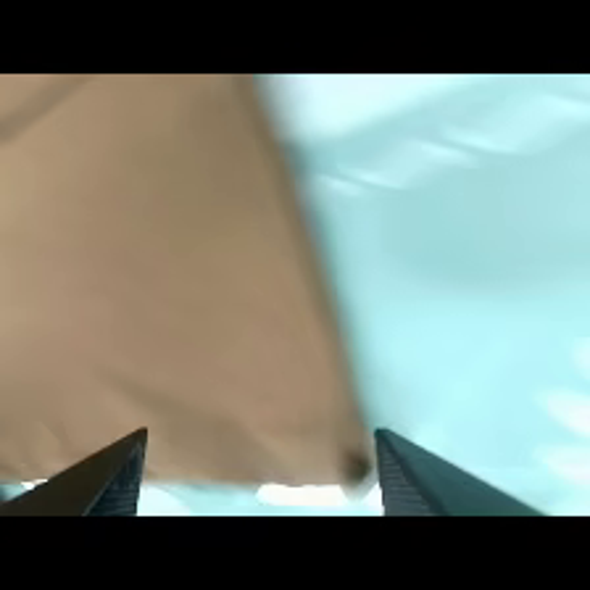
Could you tell me how far apart the spot at pixel 154,106 and the spot at pixel 480,306 really are in centimetres? Tell me briefly. My estimate is 15.1 cm.
Work out whether the spot at pixel 488,111 or the spot at pixel 385,177 is the more distant one. Tell me briefly. The spot at pixel 385,177, it's more distant.
depth check: the spot at pixel 412,119 vs the spot at pixel 154,320, which is farther
Tell me briefly. The spot at pixel 154,320 lies farther out.
Tell me how far into the scene the spot at pixel 480,306 sits, measured from the camera. [centimetres] Tell me briefly. Somewhere near 20.0 cm.
i need the depth for the spot at pixel 154,106
[centimetres] Tell me briefly. I'd say 24.8 cm.
From the camera, how far is the spot at pixel 53,327 in centimetres? Tell me briefly. It's roughly 36.7 cm from the lens.
Please determine how far apart the spot at pixel 385,177 and the spot at pixel 154,320 are. [centimetres] Tell me briefly. It's about 15.0 cm.
Estimate the distance that separates the spot at pixel 488,111 and the spot at pixel 53,327. [centimetres] Tell me briefly. My estimate is 27.7 cm.
